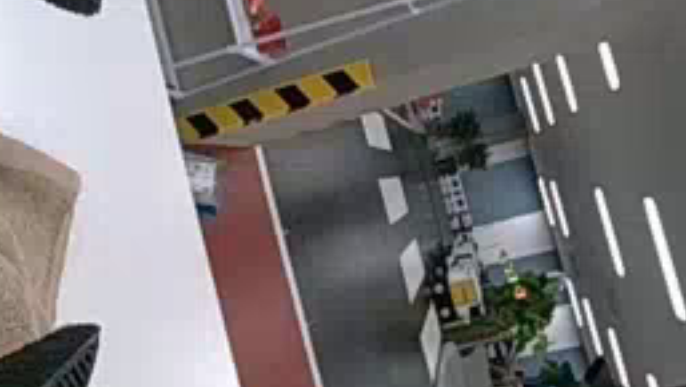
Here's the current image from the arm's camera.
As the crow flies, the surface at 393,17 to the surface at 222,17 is 65.5 cm.
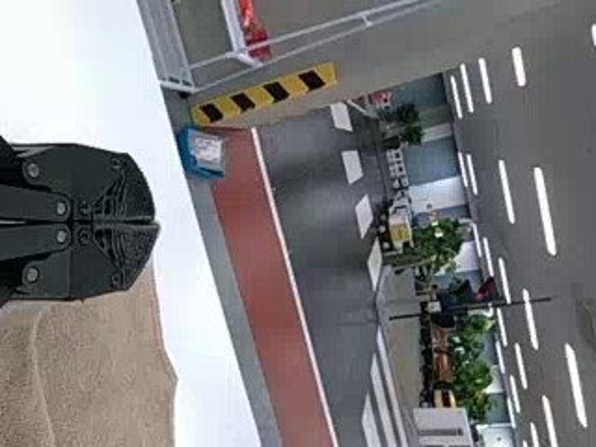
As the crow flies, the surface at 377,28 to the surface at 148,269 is 177.6 cm.
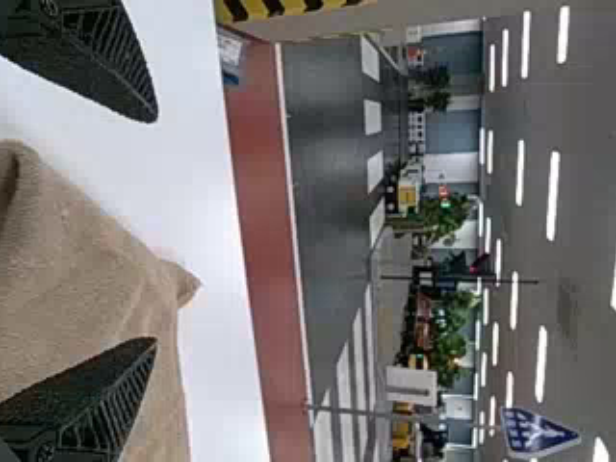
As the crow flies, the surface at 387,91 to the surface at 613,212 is 606.9 cm.
